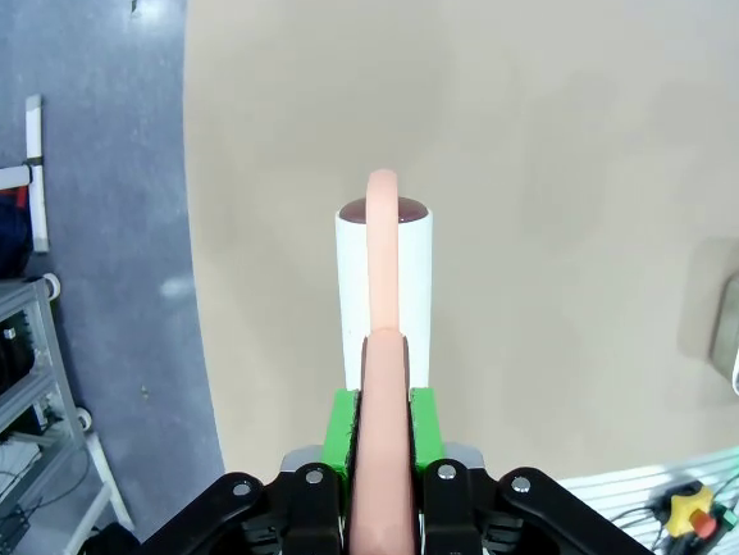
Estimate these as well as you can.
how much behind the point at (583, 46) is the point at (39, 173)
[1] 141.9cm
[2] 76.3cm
[2] 76.3cm
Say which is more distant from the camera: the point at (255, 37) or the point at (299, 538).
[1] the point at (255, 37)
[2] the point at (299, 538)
[1] the point at (255, 37)
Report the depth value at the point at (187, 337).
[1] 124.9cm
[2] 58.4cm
[1] 124.9cm
